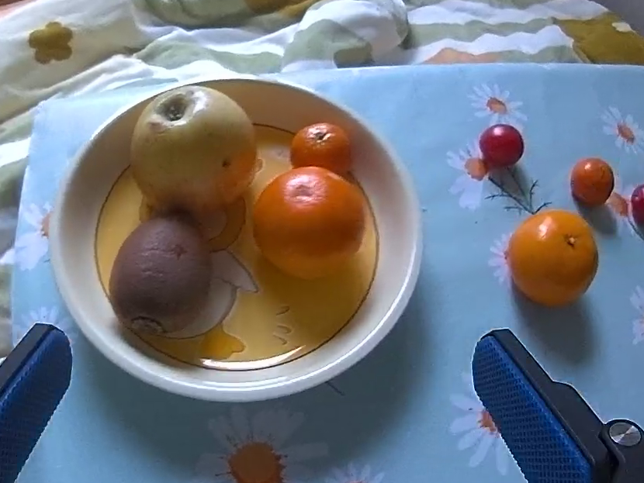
From the camera's view, a person staring at the large orange at column 309, row 217 hears 'look at the large yellow-green apple at column 193, row 139'. Which way do they turn, left or right?
(A) left (B) right
A
If something were placed exactly halfway between the large orange at column 309, row 217 and the large yellow-green apple at column 193, row 139, would it appear to the left of the large orange at column 309, row 217?
(A) no (B) yes
B
